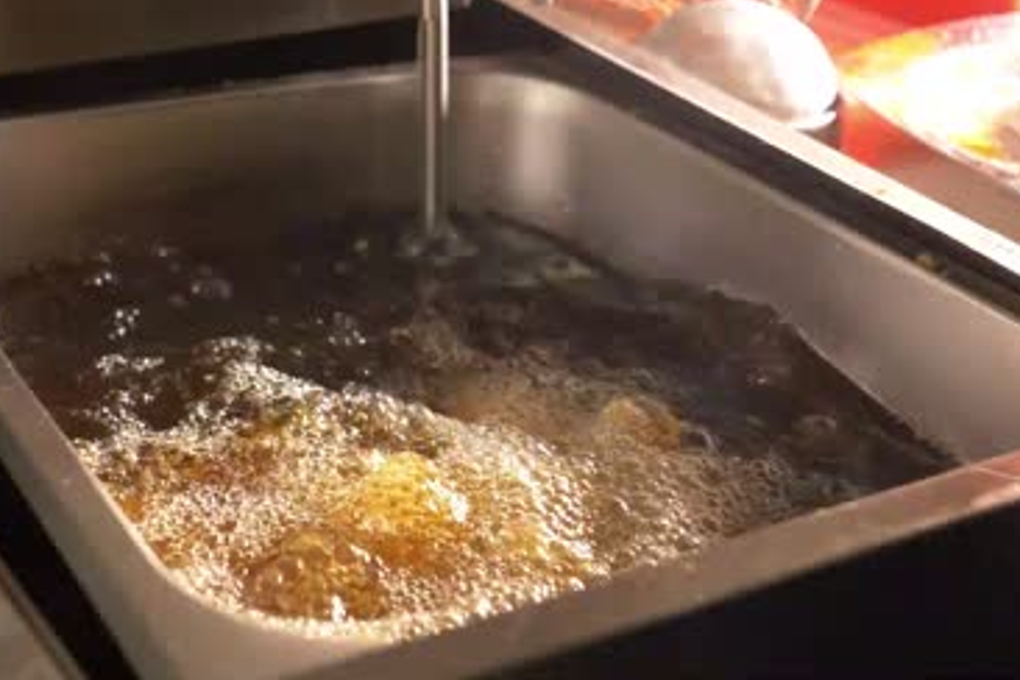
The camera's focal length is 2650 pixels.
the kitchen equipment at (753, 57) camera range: 116.6 cm
